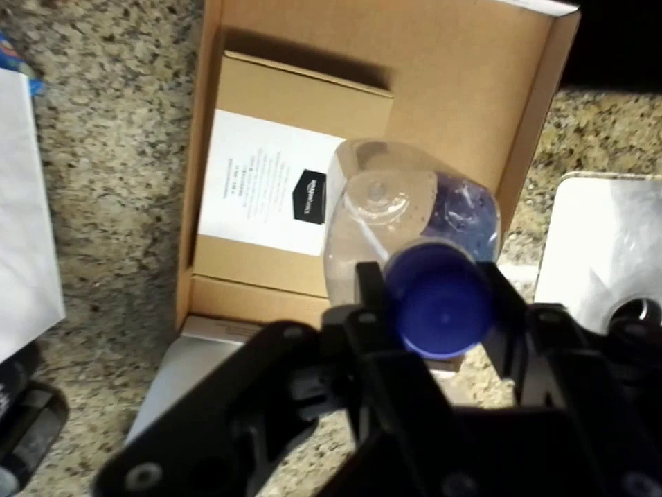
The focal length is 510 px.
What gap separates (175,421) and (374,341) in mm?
48

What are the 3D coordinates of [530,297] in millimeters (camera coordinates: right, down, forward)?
(239, 59, 607)

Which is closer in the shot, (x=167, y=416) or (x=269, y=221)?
(x=167, y=416)

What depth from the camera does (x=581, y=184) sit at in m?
0.718

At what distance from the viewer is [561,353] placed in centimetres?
10.5

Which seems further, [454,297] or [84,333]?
[84,333]

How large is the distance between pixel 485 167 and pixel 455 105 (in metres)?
0.074

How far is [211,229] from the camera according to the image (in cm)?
52.2

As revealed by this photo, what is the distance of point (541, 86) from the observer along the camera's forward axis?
0.493 m

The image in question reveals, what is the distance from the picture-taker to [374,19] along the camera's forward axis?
1.577 ft

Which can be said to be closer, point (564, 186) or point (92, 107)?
point (92, 107)

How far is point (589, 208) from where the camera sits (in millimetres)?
734

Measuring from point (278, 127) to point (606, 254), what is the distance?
1.839 ft

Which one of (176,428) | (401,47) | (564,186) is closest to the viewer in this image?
(176,428)

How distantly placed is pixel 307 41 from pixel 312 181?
5.22 inches

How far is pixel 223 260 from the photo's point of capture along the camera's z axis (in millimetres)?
536

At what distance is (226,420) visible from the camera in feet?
0.301

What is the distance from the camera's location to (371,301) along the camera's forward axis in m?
0.141

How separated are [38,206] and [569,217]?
0.673 metres

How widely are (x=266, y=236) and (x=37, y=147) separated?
0.243 metres

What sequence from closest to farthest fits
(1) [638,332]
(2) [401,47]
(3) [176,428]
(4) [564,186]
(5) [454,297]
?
(3) [176,428], (1) [638,332], (5) [454,297], (2) [401,47], (4) [564,186]

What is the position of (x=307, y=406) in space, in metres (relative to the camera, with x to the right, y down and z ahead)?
(-0.006, 0.037, 0.119)

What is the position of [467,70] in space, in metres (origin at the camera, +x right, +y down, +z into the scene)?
(0.135, -0.176, 0.501)
